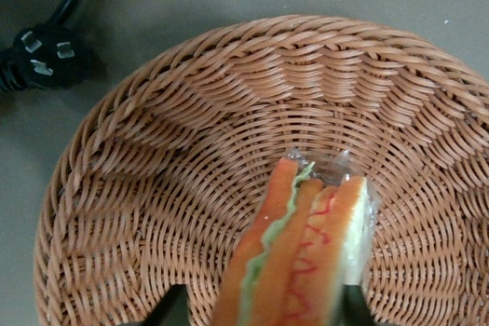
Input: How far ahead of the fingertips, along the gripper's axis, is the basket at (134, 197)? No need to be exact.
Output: About 3 in.
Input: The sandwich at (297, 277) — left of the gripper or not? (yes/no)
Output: No.
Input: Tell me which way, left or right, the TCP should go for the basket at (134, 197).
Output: Left.
